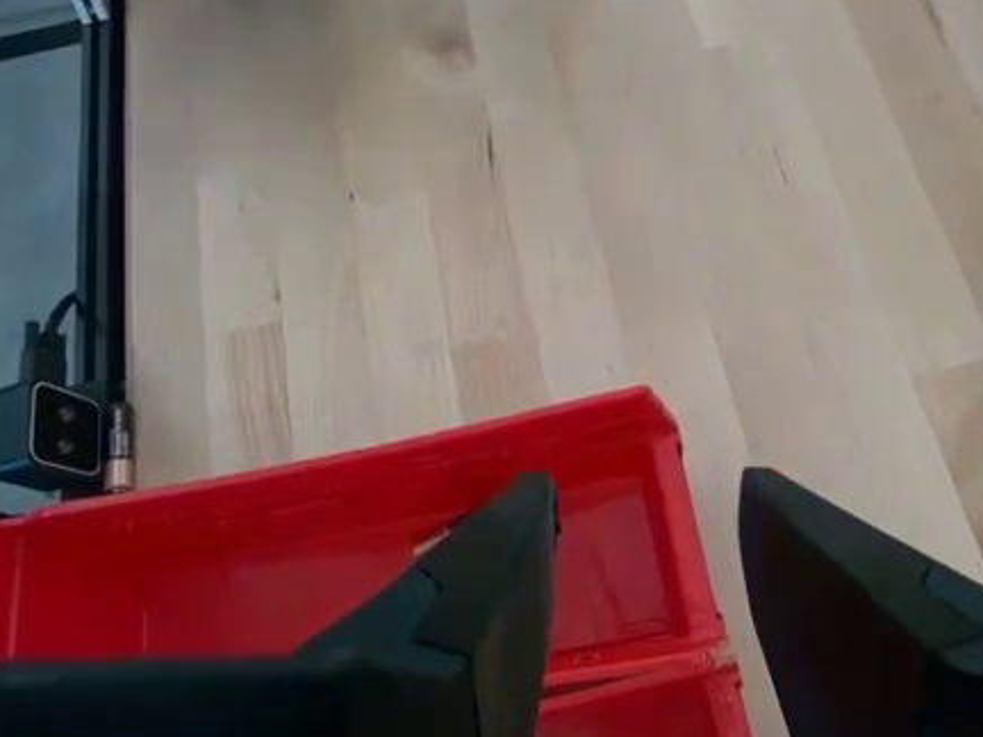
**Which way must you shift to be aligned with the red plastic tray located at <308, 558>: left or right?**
left

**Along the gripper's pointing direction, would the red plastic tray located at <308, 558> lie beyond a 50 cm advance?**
no

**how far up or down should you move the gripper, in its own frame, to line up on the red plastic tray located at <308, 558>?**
16.0 cm down

